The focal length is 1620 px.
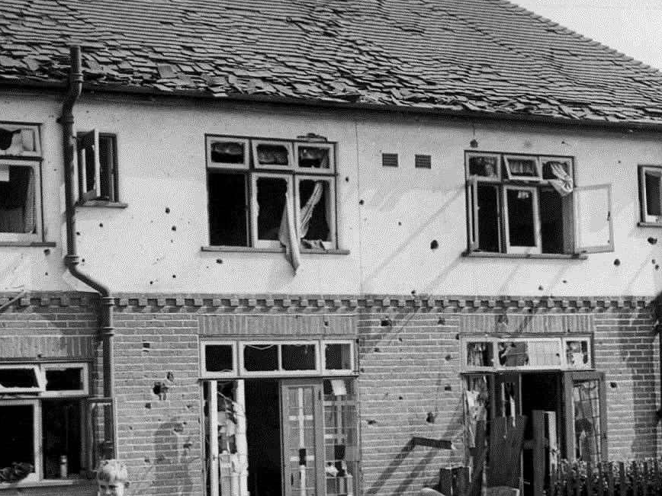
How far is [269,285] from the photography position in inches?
821

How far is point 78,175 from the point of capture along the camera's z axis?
1965 centimetres

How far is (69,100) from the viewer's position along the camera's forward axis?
63.5 feet

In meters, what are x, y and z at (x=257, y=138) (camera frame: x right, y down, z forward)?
(-0.95, -1.42, 20.95)

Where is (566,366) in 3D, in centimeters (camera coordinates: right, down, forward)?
(335, 170, 2311)

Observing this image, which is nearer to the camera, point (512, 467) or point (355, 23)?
point (512, 467)

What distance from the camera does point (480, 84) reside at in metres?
23.2

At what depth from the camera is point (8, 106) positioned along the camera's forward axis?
1925cm

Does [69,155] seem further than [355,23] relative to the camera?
No

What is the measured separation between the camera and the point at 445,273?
22290 mm

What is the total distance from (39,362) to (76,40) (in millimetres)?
4203

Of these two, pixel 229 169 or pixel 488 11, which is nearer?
pixel 229 169

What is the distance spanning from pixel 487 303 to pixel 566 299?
1318mm

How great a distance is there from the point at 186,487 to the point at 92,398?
1728 millimetres

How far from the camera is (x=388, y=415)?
21582 mm

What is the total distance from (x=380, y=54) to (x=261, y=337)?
4843 millimetres

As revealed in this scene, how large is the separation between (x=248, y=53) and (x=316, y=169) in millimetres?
1812

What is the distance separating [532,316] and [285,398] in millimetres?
4090

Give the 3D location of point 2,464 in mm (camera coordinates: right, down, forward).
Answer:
(-3862, 2546, 18877)

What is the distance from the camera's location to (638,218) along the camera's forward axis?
2395cm

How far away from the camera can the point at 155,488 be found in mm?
19674
